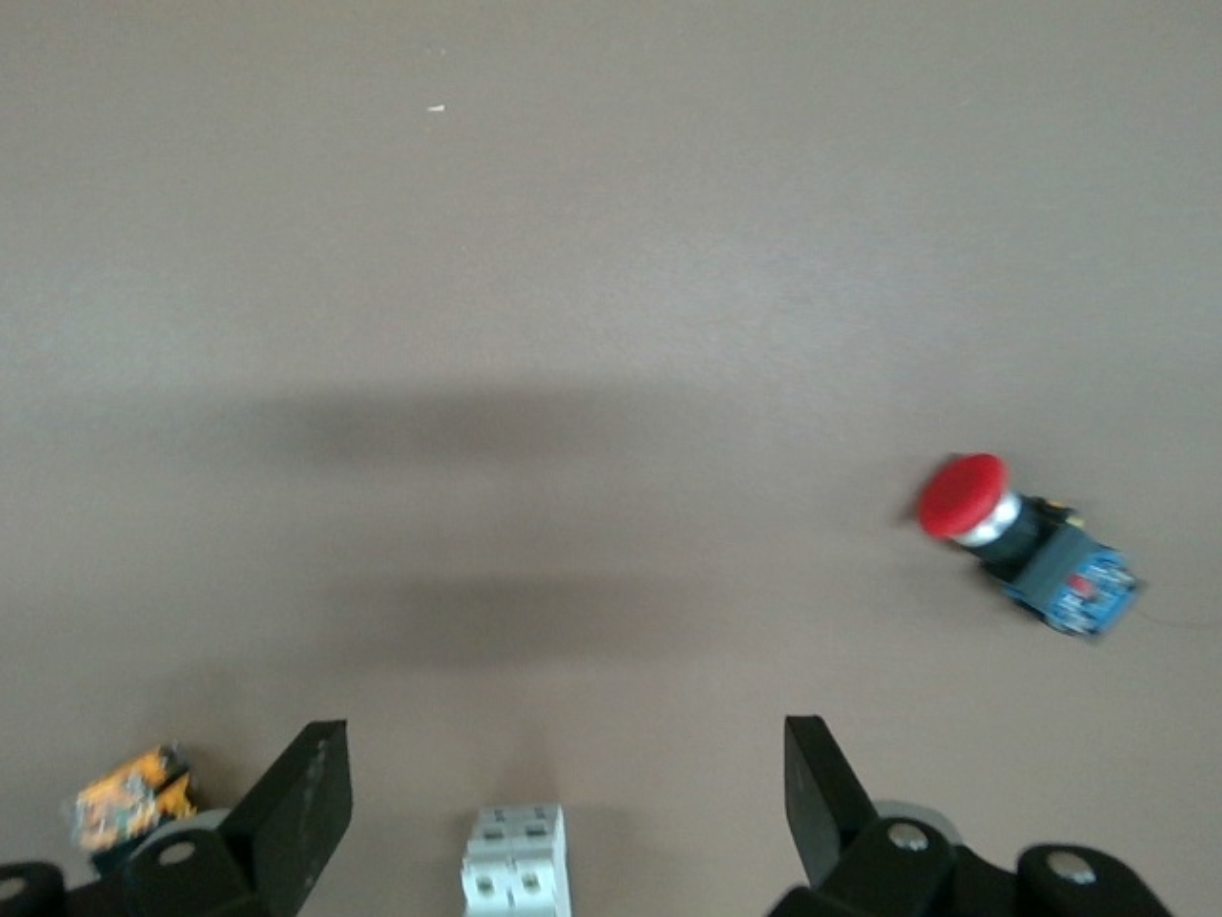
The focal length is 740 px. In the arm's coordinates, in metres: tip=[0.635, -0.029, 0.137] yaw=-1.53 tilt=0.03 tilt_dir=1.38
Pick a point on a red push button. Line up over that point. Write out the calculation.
Red push button: pixel (1022, 537)
Spot straight below the gripper: (594, 570)
Offset right in the picture ≈ 0.160 m
Offset up in the picture ≈ 0.017 m
Picture right, in the arm's axes = (cos(yaw), sin(yaw)) = (cos(-1.53), sin(-1.53)) = (0.041, -0.999)
Picture up, in the arm's axes = (-sin(yaw), cos(yaw)) = (0.999, 0.041)
Move = offset right * picture right + offset up * picture up = 0.160 * (0.041, -0.999) + 0.017 * (0.999, 0.041) = (0.024, -0.159) m
Goal = tip + move = (0.635, -0.029) + (0.024, -0.159) = (0.659, -0.188) m
Length of the move = sqrt(0.024^2 + (-0.159)^2) = 0.161 m
Already lined up (within 0.02 m)? 0.161 >= 0.02, so no
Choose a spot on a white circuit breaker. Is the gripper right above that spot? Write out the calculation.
White circuit breaker: pixel (516, 860)
Spot straight below the gripper: (594, 570)
Offset right in the picture ≈ -0.029 m
Offset up in the picture ≈ -0.105 m
Picture right, in the arm's axes = (cos(yaw), sin(yaw)) = (cos(-1.53), sin(-1.53)) = (0.041, -0.999)
Picture up, in the arm's axes = (-sin(yaw), cos(yaw)) = (0.999, 0.041)
Move = offset right * picture right + offset up * picture up = -0.029 * (0.041, -0.999) + (-0.105) * (0.999, 0.041) = (-0.106, 0.025) m
Goal = tip + move = (0.635, -0.029) + (-0.106, 0.025) = (0.529, -0.004) m
Length of the move = sqrt((-0.106)^2 + 0.025^2) = 0.109 m
Lined up (within 0.02 m)? 0.109 >= 0.02, so no
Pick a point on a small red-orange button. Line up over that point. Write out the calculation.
Small red-orange button: pixel (136, 801)
Spot straight below the gripper: (594, 570)
Offset right in the picture ≈ -0.181 m
Offset up in the picture ≈ -0.085 m
Picture right, in the arm's axes = (cos(yaw), sin(yaw)) = (cos(-1.53), sin(-1.53)) = (0.041, -0.999)
Picture up, in the arm's axes = (-sin(yaw), cos(yaw)) = (0.999, 0.041)
Move = offset right * picture right + offset up * picture up = -0.181 * (0.041, -0.999) + (-0.085) * (0.999, 0.041) = (-0.092, 0.177) m
Goal = tip + move = (0.635, -0.029) + (-0.092, 0.177) = (0.543, 0.148) m
Length of the move = sqrt((-0.092)^2 + 0.177^2) = 0.199 m
Already lined up (within 0.02 m)? 0.199 >= 0.02, so no
